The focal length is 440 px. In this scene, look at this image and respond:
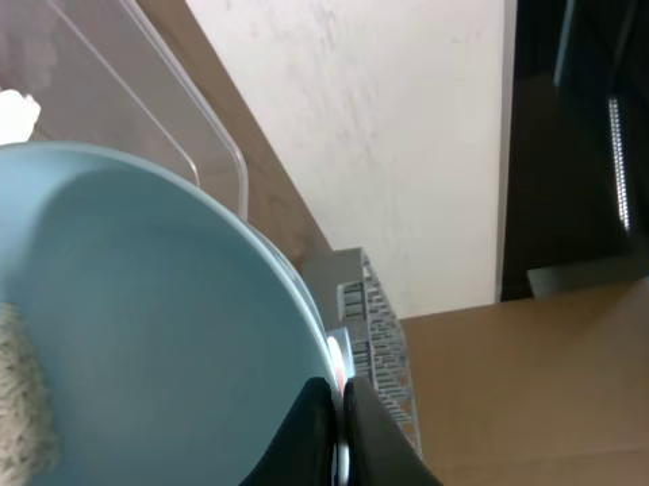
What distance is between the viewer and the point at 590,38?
2.019 ft

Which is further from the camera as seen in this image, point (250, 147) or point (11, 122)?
point (250, 147)

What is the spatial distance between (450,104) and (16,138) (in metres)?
0.551

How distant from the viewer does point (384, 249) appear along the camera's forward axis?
969 millimetres

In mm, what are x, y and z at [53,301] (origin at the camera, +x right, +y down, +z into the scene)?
(-80, 17, 132)

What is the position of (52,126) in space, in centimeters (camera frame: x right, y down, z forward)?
(-16.5, -7.1, 26.9)

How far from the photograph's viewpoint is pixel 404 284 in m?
1.122

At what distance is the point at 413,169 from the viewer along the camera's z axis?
2.454 feet

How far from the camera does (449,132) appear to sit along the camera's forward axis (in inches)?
26.69

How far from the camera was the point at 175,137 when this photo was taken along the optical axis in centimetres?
28.0

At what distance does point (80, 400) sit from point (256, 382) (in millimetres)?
57

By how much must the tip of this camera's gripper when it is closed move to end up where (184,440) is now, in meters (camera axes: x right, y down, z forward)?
(-0.044, 0.026, 0.037)

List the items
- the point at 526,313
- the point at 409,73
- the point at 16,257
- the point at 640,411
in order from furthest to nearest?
the point at 526,313 → the point at 640,411 → the point at 409,73 → the point at 16,257

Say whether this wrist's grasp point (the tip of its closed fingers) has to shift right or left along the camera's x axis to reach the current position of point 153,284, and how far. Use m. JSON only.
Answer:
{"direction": "left", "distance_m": 0.052}

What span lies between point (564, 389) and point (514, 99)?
0.791 meters

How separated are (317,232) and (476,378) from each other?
0.652 m

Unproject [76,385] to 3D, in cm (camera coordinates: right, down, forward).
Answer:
(-7.6, 4.3, 13.5)

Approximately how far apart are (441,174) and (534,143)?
0.580ft

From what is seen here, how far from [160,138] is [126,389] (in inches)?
7.41

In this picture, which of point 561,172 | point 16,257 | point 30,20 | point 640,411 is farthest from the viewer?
point 640,411

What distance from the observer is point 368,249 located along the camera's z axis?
0.965 meters

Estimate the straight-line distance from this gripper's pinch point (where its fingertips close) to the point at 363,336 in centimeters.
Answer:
56.0

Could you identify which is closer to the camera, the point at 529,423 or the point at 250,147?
the point at 250,147

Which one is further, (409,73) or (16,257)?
(409,73)

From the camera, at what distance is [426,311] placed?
4.201 feet

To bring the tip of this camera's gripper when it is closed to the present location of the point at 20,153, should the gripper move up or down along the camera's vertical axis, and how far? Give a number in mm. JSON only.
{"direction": "up", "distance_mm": 55}

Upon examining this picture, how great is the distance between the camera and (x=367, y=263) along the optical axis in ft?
2.471
